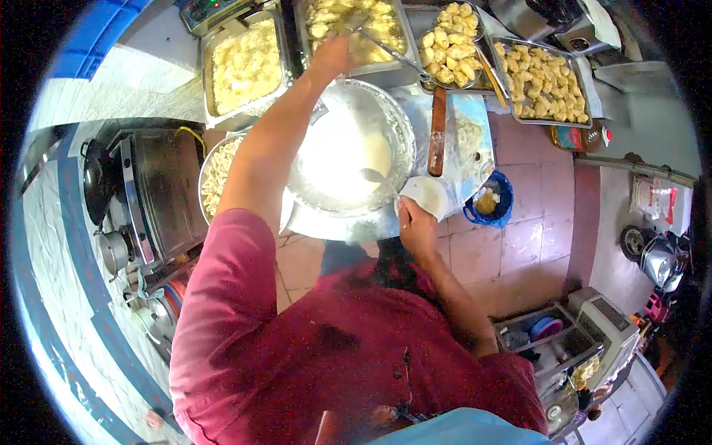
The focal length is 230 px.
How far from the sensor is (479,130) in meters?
0.612

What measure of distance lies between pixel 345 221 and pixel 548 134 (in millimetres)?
1515

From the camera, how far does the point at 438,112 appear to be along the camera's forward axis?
0.484m

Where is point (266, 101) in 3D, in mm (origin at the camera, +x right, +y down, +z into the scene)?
(-231, -323, 450)

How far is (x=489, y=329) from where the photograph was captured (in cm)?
133.1

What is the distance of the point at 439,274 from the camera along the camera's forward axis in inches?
16.65

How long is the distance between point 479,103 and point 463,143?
16.0 cm

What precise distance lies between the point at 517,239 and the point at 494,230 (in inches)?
9.21

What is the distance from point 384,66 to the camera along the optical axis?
43.0cm

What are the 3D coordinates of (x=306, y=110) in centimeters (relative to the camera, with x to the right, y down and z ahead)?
(-8.9, -20.0, 32.3)

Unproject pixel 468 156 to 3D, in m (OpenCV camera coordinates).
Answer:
(0.345, -0.250, 0.642)

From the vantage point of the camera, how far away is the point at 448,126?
0.620 meters

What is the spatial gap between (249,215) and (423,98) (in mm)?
625

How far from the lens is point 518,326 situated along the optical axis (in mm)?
1289

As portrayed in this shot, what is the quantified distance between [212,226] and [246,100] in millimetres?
469

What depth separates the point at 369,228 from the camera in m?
0.738

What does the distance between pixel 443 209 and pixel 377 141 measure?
0.974 ft

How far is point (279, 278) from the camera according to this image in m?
1.529
